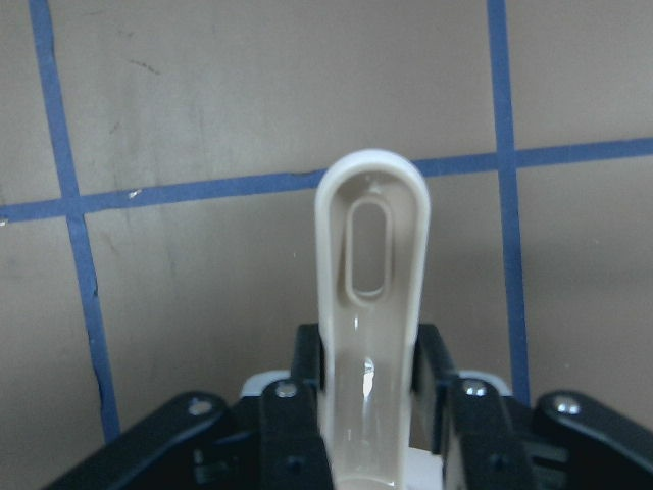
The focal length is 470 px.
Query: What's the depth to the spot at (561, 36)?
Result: 246 millimeters
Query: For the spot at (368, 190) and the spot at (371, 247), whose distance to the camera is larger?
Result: The spot at (371, 247)
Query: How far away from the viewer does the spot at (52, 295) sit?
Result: 258 millimeters
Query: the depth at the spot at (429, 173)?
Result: 251 millimeters
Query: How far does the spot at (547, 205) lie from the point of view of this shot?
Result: 250 millimeters
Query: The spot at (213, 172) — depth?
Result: 252 millimeters
